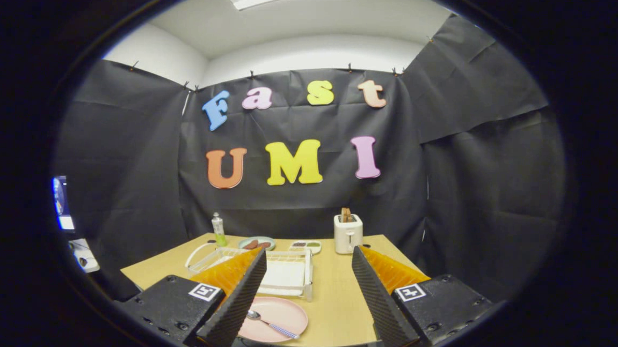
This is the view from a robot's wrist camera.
(1) What's the range from the camera to the wooden table at (334, 301), in centimeters? Format: JSON
Solution: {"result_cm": 33.2}
(2) I'd like the distance from the camera to the dish rack at (285, 273). Use centimeters. Format: JSON
Solution: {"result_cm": 50.5}
(3) Looking from the camera, how much further away is point (274, 157) than point (348, 308), in centimeters? Format: JSON
Solution: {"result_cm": 80.8}
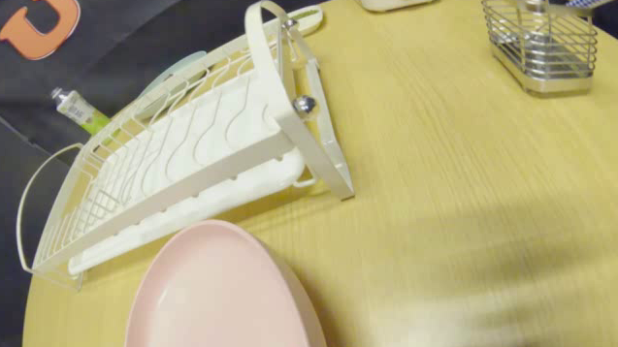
(4) What's the range from the camera to the pale pink plate at (213, 324), in centimeters? Format: JSON
Solution: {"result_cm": 18.0}
(5) I'd like the distance from the camera to point (535, 135). Use centimeters. Format: JSON
Solution: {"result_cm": 17.9}
(6) Looking from the camera, how much further away is the small tube at (78, 110) than the wooden table at (518, 197), in centimeters? Format: JSON
Solution: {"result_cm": 36.7}
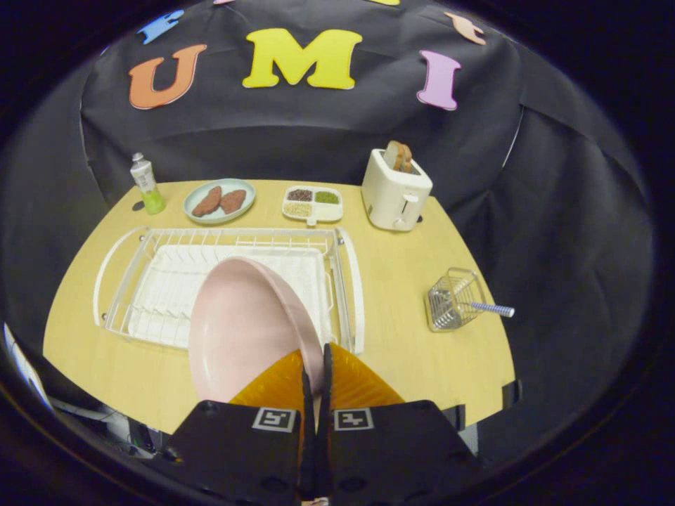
(7) What's the range from the camera to the pink plate at (240, 330), in centimeters? Format: JSON
Solution: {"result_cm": 19.8}
(8) I'd like the distance from the camera to point (482, 122). Use centimeters. Format: JSON
Solution: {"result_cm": 59.8}
(9) Looking from the camera, how much further away is point (171, 220) than point (234, 275), in centimeters? Format: JSON
Solution: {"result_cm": 28.9}
